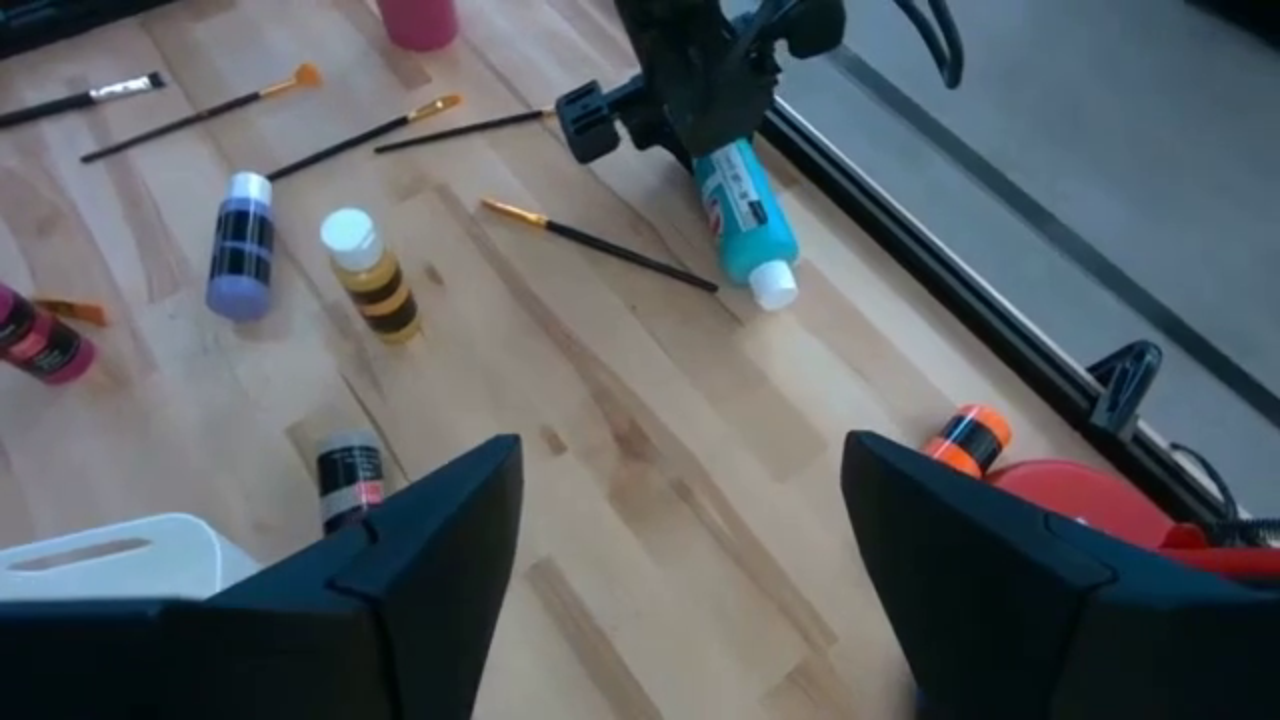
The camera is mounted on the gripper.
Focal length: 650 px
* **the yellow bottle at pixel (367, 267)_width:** 0.033 m
